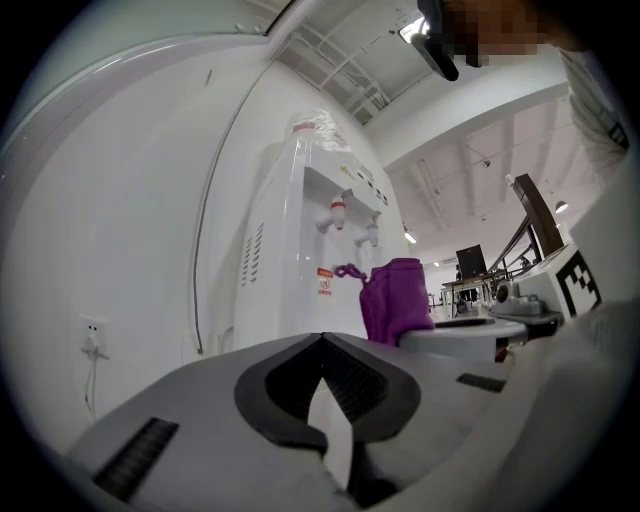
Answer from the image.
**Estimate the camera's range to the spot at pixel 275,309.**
160 millimetres

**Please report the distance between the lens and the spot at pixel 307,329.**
204 millimetres

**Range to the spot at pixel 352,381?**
67 millimetres

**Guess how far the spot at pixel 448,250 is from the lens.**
5302 millimetres

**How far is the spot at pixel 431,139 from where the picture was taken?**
1247 millimetres

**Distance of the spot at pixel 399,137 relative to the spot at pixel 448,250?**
5914 millimetres

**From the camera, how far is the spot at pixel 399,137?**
1597 millimetres

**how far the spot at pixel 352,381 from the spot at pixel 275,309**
115 millimetres

